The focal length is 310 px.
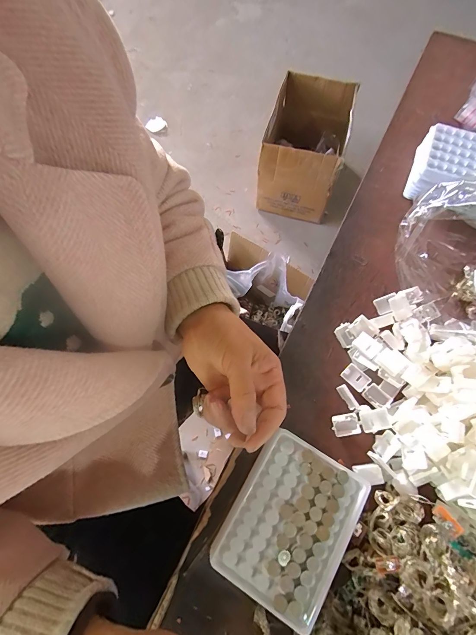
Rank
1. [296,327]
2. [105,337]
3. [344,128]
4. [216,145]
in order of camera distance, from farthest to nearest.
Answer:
[216,145], [344,128], [296,327], [105,337]

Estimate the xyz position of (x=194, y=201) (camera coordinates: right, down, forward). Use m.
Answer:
(-0.052, -0.139, 0.367)

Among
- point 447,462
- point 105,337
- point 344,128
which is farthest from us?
point 344,128

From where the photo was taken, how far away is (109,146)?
216 millimetres

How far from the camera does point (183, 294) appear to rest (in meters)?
0.298

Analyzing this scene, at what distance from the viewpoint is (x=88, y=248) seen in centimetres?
20.4

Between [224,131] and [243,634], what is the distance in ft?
5.467

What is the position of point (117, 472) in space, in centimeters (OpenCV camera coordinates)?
(-14.5, 18.6, 37.0)

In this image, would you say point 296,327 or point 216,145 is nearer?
point 296,327

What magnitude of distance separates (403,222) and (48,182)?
1.085ft

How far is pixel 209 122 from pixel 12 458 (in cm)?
165.8

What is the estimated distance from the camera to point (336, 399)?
0.337m

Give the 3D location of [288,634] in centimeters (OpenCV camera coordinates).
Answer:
(4.5, 28.0, 27.2)

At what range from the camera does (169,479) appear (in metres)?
0.394

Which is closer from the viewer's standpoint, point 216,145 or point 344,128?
point 344,128

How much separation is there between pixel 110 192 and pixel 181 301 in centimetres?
11.1

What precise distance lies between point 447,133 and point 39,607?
0.646 m

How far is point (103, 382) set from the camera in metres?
0.213

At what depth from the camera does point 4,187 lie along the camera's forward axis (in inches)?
6.13

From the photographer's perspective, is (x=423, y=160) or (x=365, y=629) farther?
(x=423, y=160)

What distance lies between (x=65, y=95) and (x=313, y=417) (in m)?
0.343

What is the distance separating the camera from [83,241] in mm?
200

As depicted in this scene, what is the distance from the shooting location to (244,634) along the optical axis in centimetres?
27.4
